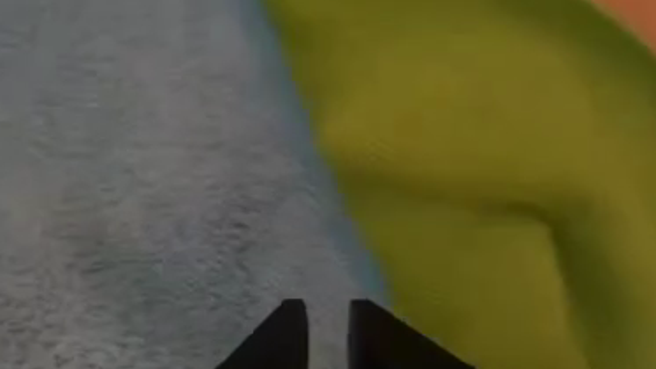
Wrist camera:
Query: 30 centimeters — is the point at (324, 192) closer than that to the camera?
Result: Yes.
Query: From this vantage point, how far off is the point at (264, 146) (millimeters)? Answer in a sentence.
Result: The point at (264, 146) is at a depth of 129 millimeters.
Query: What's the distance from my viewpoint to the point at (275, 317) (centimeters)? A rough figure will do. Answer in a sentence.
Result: The camera is separated from the point at (275, 317) by 9 centimeters.
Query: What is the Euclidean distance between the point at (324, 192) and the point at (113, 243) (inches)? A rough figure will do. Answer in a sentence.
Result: The direct distance between the point at (324, 192) and the point at (113, 243) works out to 2 inches.
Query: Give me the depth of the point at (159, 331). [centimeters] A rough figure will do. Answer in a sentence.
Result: From where the picture was taken, the point at (159, 331) is about 12 centimeters away.
